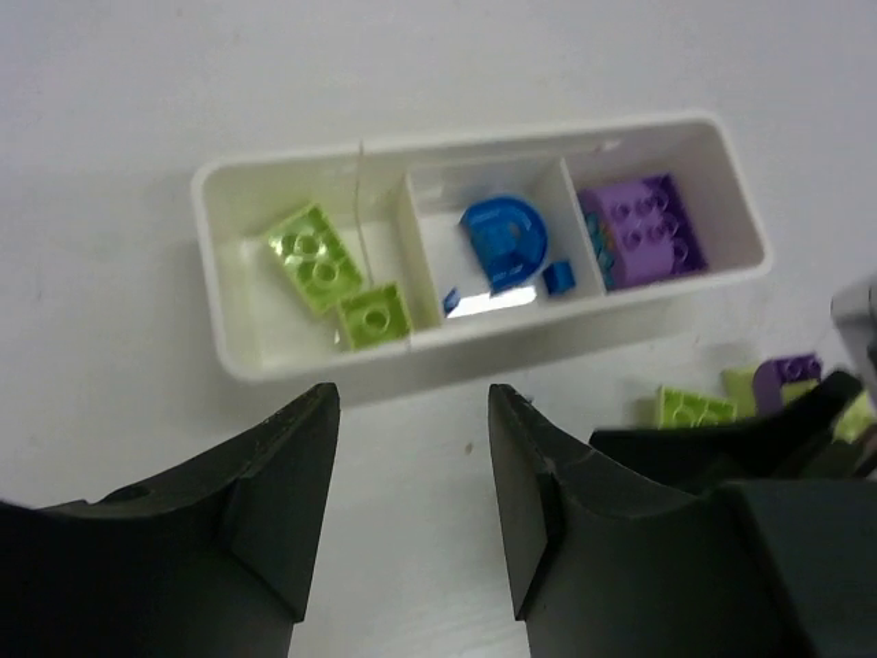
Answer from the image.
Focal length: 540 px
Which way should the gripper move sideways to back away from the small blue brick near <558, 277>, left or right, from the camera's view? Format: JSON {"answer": "left"}
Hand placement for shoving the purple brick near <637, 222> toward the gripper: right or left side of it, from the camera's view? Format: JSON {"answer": "right"}
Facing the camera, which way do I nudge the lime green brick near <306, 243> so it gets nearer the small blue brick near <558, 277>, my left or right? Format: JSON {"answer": "left"}
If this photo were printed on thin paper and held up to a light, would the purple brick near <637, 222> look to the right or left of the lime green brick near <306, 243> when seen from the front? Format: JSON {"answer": "right"}
